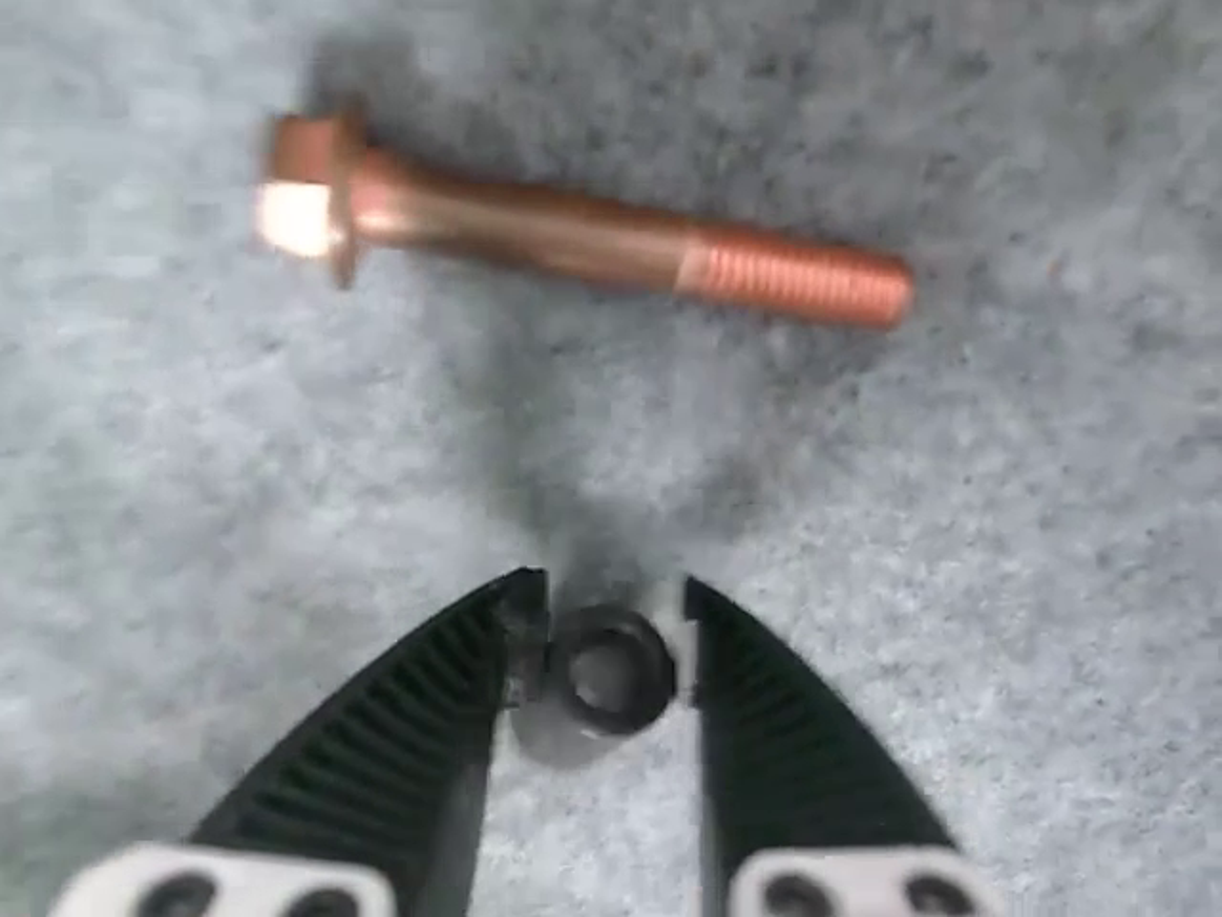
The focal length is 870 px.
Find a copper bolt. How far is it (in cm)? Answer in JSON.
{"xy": [573, 226], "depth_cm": 9.6}
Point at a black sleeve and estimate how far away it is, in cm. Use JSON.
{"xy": [613, 671], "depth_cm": 11.3}
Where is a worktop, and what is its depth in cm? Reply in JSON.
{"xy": [1070, 574], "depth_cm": 13.7}
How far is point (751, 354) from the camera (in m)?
0.11
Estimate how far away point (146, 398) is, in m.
0.11
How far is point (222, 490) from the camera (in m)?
0.12
